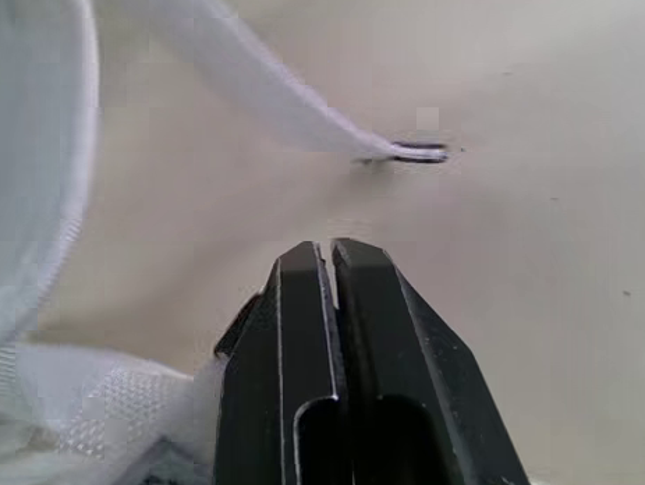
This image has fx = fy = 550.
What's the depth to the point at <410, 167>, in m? I'd say 0.131 m.
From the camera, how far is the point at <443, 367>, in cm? The depth is 6.6 cm.
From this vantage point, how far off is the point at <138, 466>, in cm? That's 8.1 cm.
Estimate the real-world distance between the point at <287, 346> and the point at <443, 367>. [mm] The distance is about 19 mm.
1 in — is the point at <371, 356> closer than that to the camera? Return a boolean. False
